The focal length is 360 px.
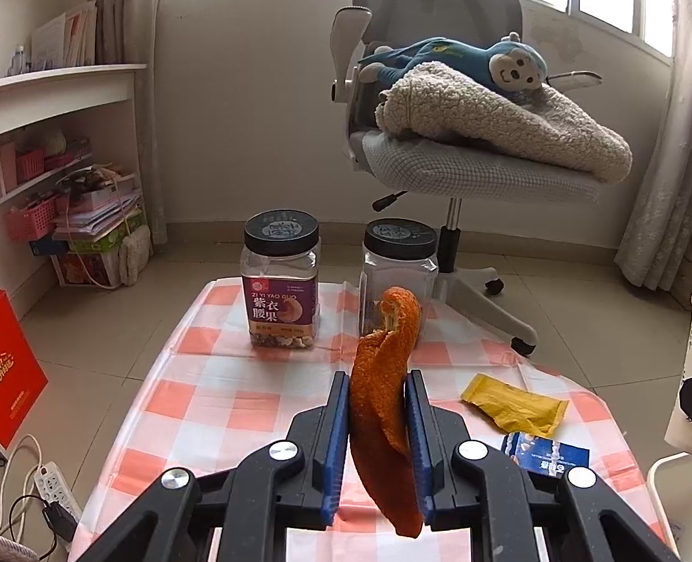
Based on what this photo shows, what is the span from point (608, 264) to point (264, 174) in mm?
1564

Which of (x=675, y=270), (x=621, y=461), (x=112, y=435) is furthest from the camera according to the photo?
(x=675, y=270)

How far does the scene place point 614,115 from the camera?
1.044 metres

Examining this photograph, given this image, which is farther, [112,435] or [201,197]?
[201,197]

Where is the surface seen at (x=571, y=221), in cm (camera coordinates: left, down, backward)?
(-96.2, -26.9, -129.7)

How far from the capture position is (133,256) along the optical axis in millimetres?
1068

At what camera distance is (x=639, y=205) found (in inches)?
42.86

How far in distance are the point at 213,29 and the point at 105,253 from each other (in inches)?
33.60

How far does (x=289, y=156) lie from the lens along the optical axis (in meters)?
1.220

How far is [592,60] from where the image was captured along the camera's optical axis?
94.7cm

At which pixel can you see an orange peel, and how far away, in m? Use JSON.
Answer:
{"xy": [382, 412], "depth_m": 0.101}

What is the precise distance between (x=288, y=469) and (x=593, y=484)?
67 millimetres

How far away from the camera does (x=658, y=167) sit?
944mm

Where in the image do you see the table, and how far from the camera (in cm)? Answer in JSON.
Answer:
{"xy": [246, 412], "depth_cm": 38.1}

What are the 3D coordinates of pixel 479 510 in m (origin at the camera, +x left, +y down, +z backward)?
(-0.026, 0.046, -0.057)

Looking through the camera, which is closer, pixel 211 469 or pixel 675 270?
pixel 211 469

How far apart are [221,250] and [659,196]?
174.6 centimetres

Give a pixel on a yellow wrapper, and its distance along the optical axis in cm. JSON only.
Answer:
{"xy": [513, 412], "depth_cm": 36.3}

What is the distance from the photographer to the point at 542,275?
49.25 inches

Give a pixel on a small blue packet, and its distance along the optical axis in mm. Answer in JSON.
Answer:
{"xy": [547, 457], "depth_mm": 298}

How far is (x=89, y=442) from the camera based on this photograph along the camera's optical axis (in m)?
0.562
